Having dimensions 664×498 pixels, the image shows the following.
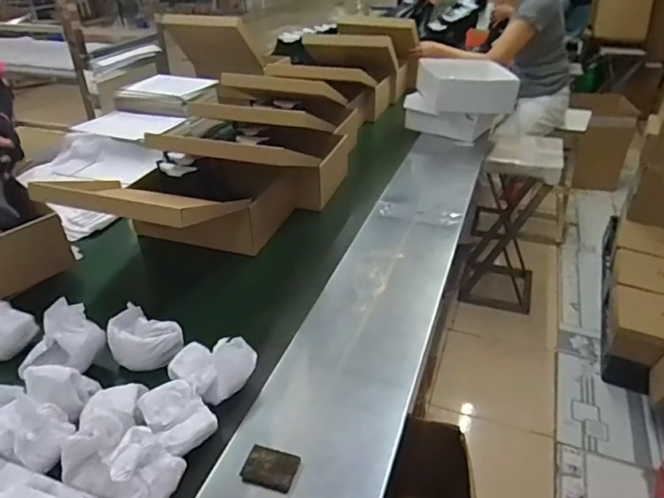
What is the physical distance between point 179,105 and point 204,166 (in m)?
0.530

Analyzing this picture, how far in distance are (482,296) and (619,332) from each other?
57.2cm

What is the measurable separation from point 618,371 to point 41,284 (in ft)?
6.208

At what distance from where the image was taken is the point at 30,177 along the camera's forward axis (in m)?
1.475

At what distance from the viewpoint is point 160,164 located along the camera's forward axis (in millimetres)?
1241

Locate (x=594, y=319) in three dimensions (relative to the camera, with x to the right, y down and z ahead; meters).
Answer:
(1.138, 0.306, 2.138)

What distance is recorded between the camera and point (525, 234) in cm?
268.0

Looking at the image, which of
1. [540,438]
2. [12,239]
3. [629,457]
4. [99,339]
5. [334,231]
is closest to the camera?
[99,339]

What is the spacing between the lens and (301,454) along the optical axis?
702 mm

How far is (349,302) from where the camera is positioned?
96.8 centimetres

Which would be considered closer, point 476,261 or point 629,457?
point 629,457

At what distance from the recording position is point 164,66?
1950 mm

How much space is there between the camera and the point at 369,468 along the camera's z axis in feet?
2.227

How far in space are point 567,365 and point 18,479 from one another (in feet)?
5.983

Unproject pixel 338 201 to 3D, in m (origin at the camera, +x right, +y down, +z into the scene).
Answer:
(0.019, -0.134, 1.389)

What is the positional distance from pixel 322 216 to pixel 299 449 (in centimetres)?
74.4

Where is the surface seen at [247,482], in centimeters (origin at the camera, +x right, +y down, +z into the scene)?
(-11.5, 31.5, 66.6)

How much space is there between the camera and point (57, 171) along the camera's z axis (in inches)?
59.89

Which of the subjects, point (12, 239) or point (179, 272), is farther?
point (179, 272)

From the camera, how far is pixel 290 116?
1.508 meters

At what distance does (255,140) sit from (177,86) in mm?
560

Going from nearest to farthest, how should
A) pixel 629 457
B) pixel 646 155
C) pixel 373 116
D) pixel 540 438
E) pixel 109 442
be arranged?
pixel 109 442 < pixel 629 457 < pixel 540 438 < pixel 373 116 < pixel 646 155

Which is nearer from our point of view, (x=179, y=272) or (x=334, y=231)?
(x=179, y=272)
